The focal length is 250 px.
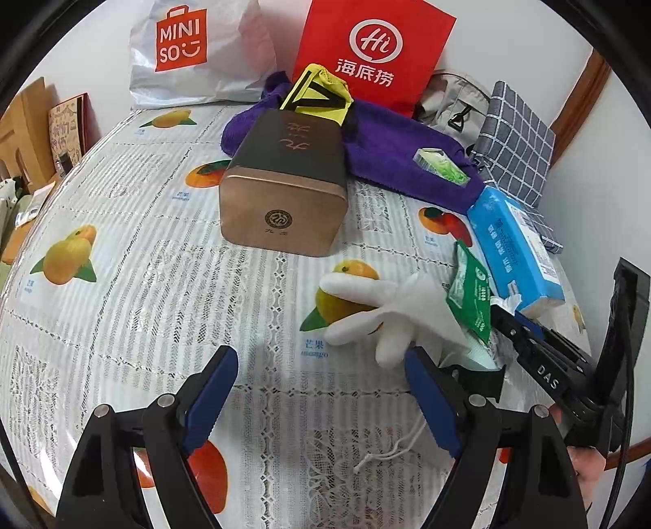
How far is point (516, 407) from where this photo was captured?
6.45 inches

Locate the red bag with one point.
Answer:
(366,53)

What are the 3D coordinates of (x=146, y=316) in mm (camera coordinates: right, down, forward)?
(-112, 22, 131)

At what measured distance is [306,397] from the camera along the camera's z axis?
0.136m

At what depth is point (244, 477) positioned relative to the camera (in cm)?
10.2

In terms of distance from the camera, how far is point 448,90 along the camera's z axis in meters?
0.317

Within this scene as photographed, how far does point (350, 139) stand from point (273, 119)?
0.162 m

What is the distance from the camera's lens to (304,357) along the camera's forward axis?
0.148 meters

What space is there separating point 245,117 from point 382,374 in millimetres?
273

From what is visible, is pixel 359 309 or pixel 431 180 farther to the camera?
pixel 431 180

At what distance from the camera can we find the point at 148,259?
15.1 cm

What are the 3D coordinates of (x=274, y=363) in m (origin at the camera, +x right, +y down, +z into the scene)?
(-0.028, 0.048, 0.141)

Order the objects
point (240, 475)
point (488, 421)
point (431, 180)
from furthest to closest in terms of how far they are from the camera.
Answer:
point (431, 180), point (240, 475), point (488, 421)

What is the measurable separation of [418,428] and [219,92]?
0.454 meters

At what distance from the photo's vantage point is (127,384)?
0.107 meters

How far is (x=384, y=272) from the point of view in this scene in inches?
7.95

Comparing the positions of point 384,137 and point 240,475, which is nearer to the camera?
point 240,475

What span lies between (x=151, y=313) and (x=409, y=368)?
15.3cm
